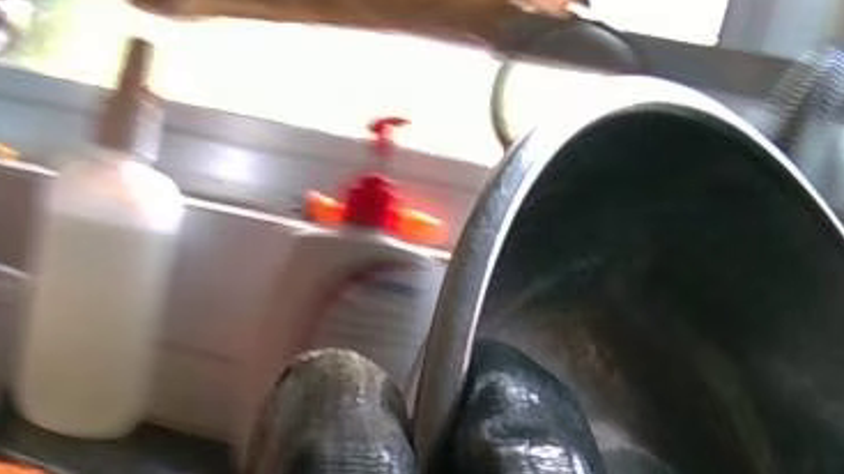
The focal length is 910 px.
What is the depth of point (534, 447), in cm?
7.3
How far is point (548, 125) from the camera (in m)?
0.113
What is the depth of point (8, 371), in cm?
48.2
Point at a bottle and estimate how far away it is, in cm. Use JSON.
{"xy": [111, 208], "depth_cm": 46.3}
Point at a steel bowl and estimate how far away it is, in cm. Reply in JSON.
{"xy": [642, 247], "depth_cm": 17.7}
